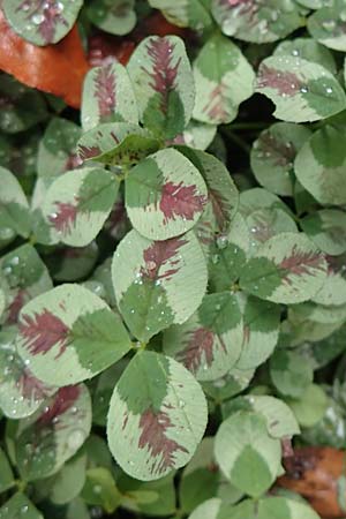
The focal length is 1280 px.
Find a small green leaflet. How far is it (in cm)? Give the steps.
Position in the image: (156, 416)
Edge pixels: (147, 480), (163, 355)
Span in pixels = √((163 − 147)² + (480 − 355)²) = 126 px
True span ≈ 1.9 cm
Distance = focal length × true span ÷ span in pixels = 1280 × 1.9 ÷ 126 = 19.3 cm
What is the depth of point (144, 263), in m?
0.199
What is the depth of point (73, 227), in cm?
21.2
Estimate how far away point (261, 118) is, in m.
0.244
